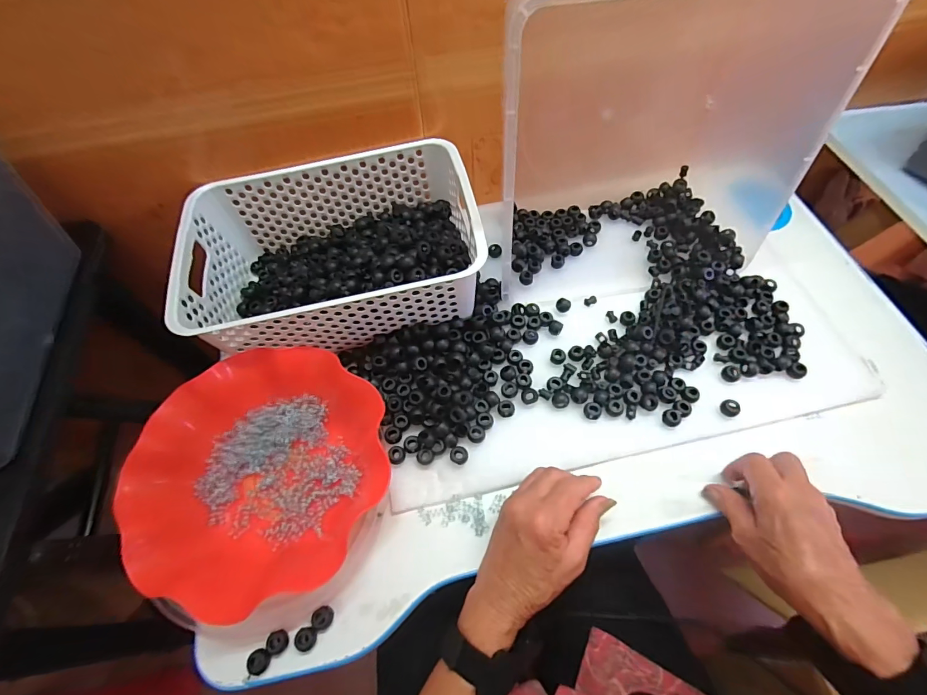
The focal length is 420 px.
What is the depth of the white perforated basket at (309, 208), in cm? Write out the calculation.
Edges: (165, 292), (483, 228)
Physical span ≈ 36.7 cm
Apparent span = √((483 - 165)² + (292 - 228)²) = 324 px
Distance from the camera = focal length · physical span / apparent span = 420 · 36.7 / 324 = 47.6 cm
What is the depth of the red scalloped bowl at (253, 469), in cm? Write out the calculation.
Edges: (116, 485), (389, 485)
Physical span ≈ 25.2 cm
Apparent span = 389 - 116 = 273 px
Distance from the camera = focal length · physical span / apparent span = 420 · 25.2 / 273 = 38.8 cm
